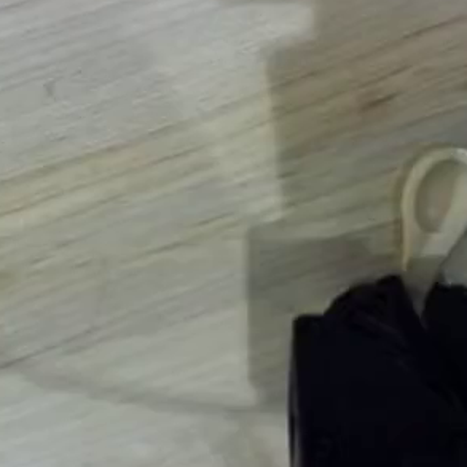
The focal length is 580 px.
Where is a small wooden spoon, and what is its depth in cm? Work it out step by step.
Position in the image: (437, 209)
Edge pixels: (400, 258), (466, 149)
Size in the image = sqrt((466 - 400)**2 + (258 - 149)**2) = 127 px
True size ~ 4.3 cm
Depth = focal length * true size / size in the image = 580 * 4.3 / 127 = 19.6 cm
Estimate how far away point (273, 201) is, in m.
0.19
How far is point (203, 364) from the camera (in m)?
0.22
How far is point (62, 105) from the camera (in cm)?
17.8
